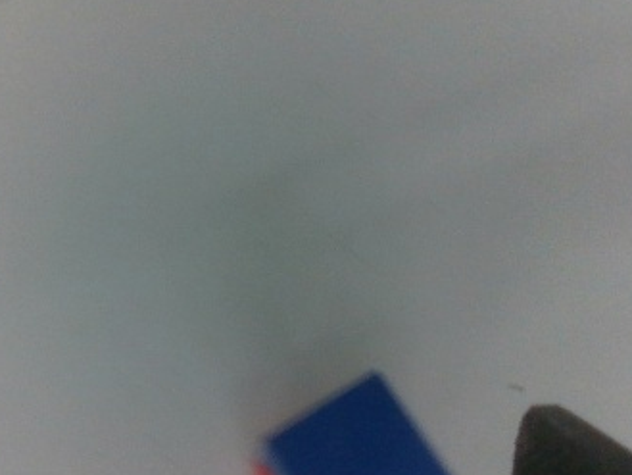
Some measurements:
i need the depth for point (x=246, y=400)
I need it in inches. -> 17.5 inches, roughly.
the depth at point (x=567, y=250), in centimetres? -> It's about 49.8 centimetres away.
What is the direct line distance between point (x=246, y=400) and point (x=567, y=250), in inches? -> Around 7.7 inches.
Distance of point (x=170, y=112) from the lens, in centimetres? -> The depth is 50.6 centimetres.
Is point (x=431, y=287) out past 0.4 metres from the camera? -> yes
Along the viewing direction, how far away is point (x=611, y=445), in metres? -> It's 0.108 metres away.
